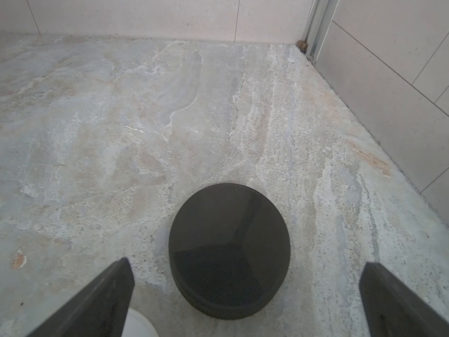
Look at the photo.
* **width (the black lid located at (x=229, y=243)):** 8.4 cm
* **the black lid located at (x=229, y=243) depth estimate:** 16.8 cm
